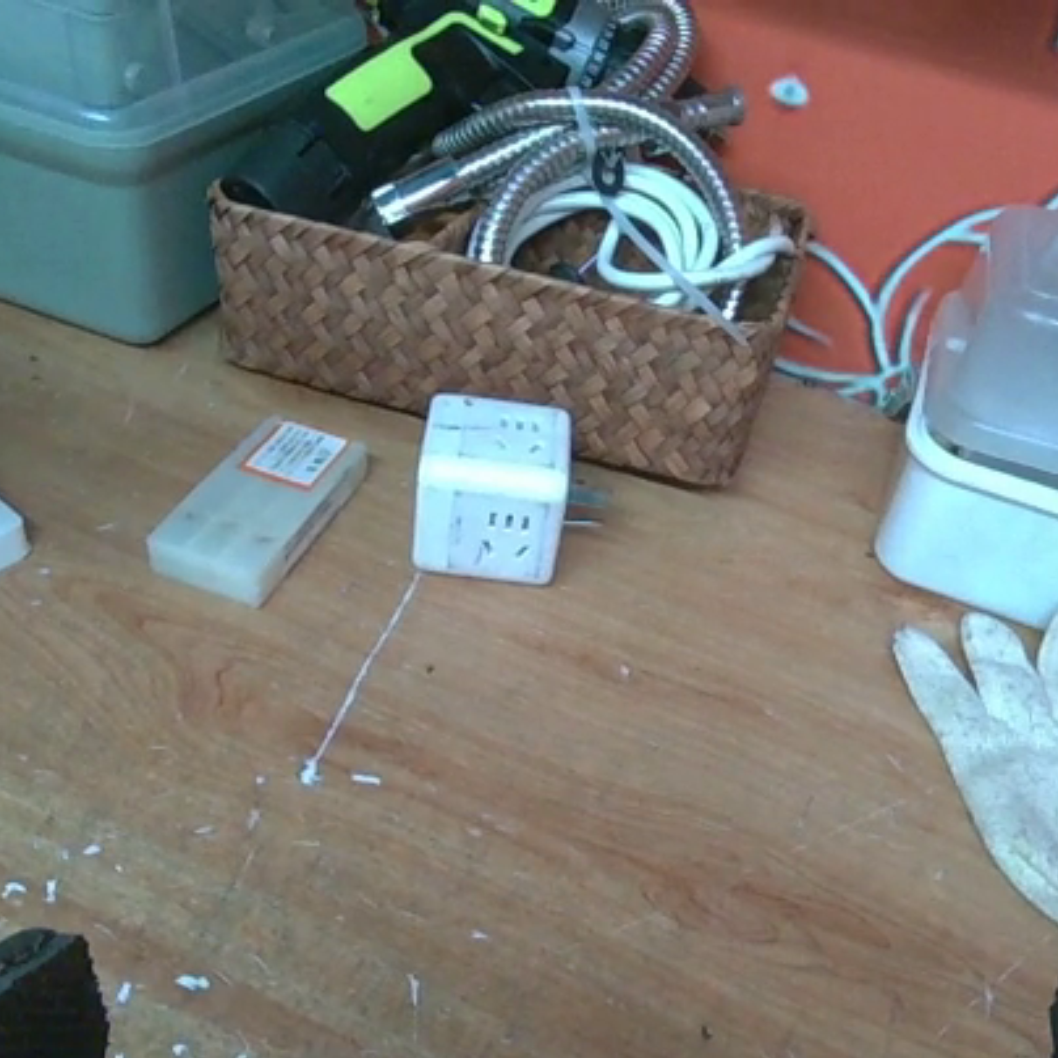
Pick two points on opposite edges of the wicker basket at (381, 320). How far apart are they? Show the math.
True size ≈ 25.3 cm
Edge pixels: (218, 265), (768, 373)
Apparent size = √((768 − 218)² + (373 − 265)²) = 561 px
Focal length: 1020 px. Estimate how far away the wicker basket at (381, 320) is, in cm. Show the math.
Depth = focal length × true size / apparent size = 1020 × 25.3 / 561 = 46.0 cm
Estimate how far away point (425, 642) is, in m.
0.393
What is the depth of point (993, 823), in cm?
36.4
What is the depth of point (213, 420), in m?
0.471
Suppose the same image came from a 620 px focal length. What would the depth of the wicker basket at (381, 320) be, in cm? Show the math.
Depth = focal length × true size / apparent size = 620 × 25.3 / 561 = 28.0 cm
